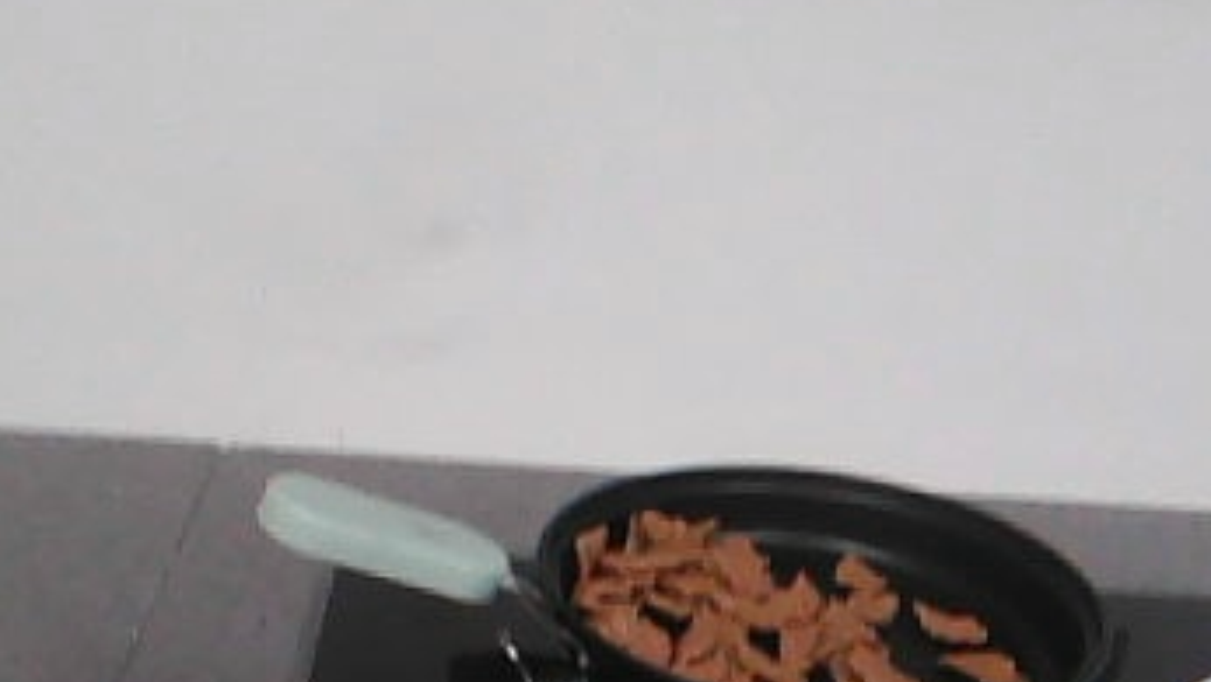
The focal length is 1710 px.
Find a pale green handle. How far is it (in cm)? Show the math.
Pixel: (337, 522)
Edge pixels: (265, 502), (509, 579)
Apparent size = √((509 − 265)² + (579 − 502)²) = 256 px
True size ≈ 6.4 cm
Distance = focal length × true size ÷ apparent size = 1710 × 6.4 ÷ 256 = 42.8 cm
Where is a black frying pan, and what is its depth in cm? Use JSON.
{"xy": [943, 554], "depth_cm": 54.4}
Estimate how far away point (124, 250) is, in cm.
70.3
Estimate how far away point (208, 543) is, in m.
0.66
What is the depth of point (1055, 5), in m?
0.69
